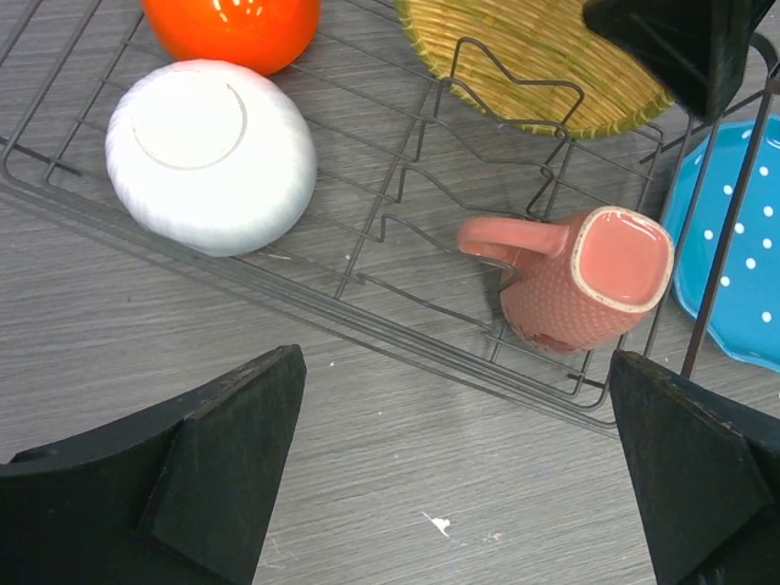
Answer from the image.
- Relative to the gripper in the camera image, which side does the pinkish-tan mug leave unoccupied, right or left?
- left
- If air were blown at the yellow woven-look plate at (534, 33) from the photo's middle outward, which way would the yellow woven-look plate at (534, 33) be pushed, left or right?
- right
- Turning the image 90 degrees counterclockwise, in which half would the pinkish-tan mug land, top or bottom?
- top
